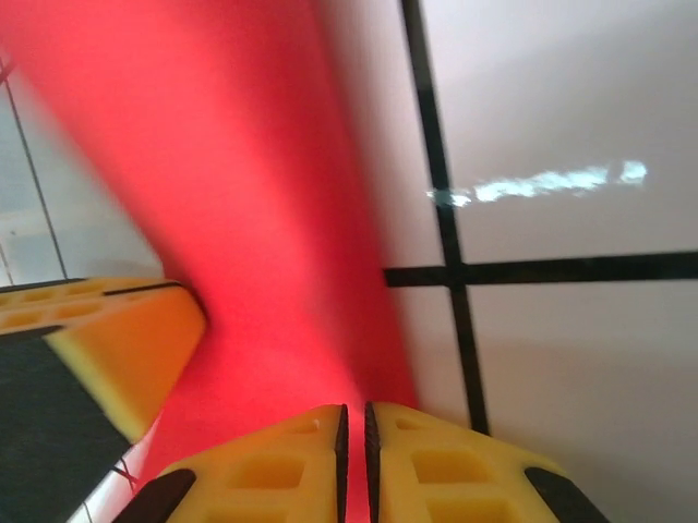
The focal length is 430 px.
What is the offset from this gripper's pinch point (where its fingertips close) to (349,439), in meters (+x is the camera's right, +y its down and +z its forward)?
(-0.002, 0.007, 0.009)

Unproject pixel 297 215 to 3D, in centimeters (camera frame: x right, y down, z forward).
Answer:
(-1.1, -1.1, 9.4)

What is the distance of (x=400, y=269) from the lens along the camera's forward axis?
3.31 inches

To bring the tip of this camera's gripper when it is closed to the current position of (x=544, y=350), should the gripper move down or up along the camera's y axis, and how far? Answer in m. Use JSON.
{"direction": "up", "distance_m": 0.021}

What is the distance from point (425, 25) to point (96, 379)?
10.3 cm

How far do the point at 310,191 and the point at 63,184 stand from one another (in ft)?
0.470

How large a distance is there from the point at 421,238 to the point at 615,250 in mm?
31

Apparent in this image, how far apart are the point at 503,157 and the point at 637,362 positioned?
36mm

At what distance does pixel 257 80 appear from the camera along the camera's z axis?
0.295 ft

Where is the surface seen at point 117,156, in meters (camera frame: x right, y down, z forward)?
(-0.077, -0.036, 0.142)

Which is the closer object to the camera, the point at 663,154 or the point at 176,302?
the point at 663,154

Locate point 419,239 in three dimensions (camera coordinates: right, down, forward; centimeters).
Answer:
(1.3, -0.5, 8.0)

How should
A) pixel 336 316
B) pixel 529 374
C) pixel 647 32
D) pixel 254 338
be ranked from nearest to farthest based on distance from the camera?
1. pixel 647 32
2. pixel 529 374
3. pixel 336 316
4. pixel 254 338

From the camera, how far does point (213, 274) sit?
0.397ft

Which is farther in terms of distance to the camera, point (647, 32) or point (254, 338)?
point (254, 338)

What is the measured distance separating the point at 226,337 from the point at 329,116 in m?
0.074

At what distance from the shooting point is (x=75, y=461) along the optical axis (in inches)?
4.04

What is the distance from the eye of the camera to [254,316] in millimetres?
114

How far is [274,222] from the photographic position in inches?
3.89

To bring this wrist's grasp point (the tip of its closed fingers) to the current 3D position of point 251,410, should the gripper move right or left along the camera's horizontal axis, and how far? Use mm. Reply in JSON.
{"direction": "left", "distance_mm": 31}

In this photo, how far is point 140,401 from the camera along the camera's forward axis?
0.108 m

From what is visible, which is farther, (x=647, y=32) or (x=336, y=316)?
(x=336, y=316)

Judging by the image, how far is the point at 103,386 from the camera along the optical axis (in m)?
0.102

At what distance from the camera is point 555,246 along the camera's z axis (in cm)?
6.5

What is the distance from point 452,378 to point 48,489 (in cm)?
9.8

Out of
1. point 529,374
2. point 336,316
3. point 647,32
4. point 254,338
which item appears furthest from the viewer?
point 254,338

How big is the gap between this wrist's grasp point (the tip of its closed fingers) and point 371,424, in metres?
0.013
